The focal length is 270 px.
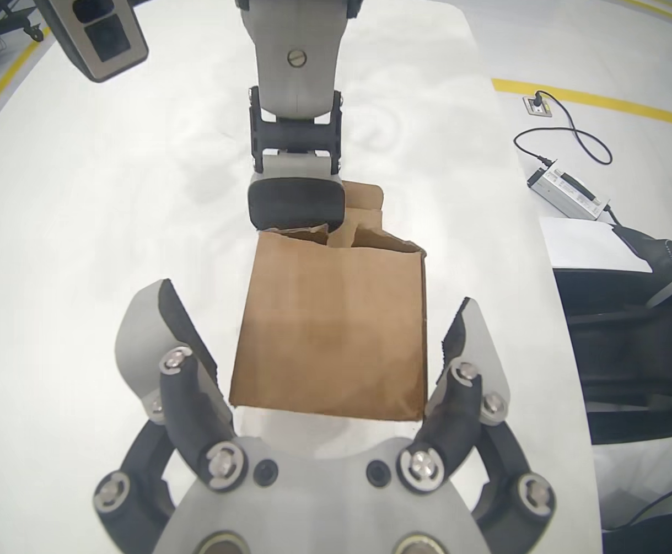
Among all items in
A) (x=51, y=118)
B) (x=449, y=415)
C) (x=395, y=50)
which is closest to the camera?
(x=449, y=415)

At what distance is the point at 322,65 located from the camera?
4.82 inches

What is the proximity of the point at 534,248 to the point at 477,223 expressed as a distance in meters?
0.057

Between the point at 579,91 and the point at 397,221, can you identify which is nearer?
the point at 397,221

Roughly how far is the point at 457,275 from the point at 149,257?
10.02 inches

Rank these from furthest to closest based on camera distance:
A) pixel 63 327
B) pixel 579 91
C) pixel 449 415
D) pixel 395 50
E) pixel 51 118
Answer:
pixel 579 91
pixel 395 50
pixel 51 118
pixel 63 327
pixel 449 415

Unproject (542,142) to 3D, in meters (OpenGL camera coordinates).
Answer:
(0.894, 0.582, -1.136)

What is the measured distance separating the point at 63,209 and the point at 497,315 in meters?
0.385

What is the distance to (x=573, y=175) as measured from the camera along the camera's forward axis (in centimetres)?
107.0

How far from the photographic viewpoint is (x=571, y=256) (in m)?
0.522

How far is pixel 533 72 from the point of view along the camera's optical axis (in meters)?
1.337

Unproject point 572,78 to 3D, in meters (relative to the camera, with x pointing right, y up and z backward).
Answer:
(1.261, 1.059, -1.347)

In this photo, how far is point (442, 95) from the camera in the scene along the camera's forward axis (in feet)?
1.026

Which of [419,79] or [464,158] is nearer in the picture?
[464,158]

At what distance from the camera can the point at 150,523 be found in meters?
0.054

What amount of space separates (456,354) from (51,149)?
395 millimetres

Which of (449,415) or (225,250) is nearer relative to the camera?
(449,415)

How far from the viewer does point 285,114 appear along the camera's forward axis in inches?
5.58

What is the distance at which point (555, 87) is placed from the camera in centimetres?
129.9

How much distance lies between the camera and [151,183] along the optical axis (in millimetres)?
233

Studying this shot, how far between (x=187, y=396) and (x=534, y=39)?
2333 mm

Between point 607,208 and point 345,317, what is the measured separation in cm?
137.0

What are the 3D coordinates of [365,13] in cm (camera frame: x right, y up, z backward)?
(4.3, 37.4, -36.6)
